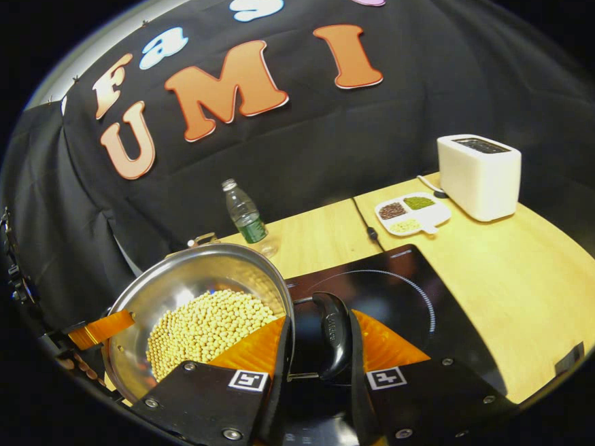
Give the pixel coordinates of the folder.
This photo doesn't show any folder.

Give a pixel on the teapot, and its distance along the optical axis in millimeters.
I can't answer that: there isn't a teapot in the photo.

At which pixel can you see the white toaster, and how far away, in millimeters?
(479,173), 277 mm

Which is farther out, the spot at pixel (476,254) or the spot at pixel (232,332)?
That's the spot at pixel (476,254).

Please report the distance between the lens and the black induction cooktop at (402,289).
Close to 255 mm.

